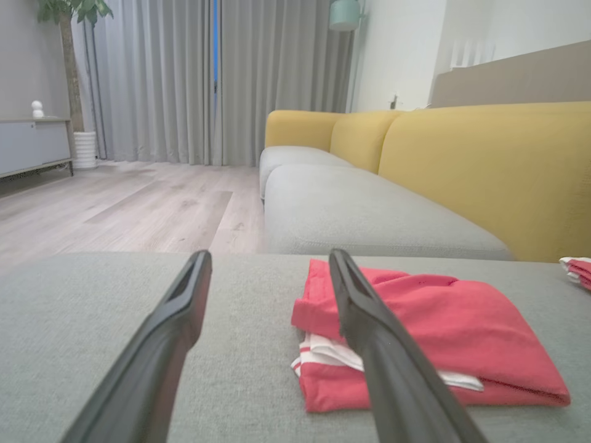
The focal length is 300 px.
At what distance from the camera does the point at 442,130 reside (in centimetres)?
116.7

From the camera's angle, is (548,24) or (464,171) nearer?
(464,171)

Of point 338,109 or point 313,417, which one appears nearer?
point 313,417

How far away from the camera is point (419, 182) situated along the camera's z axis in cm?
127.8

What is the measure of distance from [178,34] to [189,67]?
0.339 m

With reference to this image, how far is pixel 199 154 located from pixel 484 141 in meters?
3.242

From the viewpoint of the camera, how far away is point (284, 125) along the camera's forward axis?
2784 mm

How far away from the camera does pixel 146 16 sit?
3.129 metres

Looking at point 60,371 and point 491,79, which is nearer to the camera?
point 60,371

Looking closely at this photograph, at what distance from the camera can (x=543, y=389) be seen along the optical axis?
0.744ft

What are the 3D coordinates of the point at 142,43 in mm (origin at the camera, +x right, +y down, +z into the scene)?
(-1680, -1963, 3196)

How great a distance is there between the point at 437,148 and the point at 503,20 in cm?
108.1

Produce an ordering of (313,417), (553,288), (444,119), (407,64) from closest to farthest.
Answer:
1. (313,417)
2. (553,288)
3. (444,119)
4. (407,64)

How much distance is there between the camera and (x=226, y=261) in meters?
0.436

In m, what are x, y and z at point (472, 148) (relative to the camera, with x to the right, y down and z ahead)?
(0.544, -0.225, 0.975)

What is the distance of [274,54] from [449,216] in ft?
10.511

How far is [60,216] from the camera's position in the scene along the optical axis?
156.3cm

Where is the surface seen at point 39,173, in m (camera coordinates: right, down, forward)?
(-2.319, -0.440, 2.493)

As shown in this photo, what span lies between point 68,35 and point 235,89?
1.647 metres

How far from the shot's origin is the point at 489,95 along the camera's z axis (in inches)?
53.91

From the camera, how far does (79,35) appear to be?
3028 millimetres

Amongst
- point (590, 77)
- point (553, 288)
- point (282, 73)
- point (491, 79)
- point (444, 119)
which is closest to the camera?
point (553, 288)

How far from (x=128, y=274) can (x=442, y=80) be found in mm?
1908
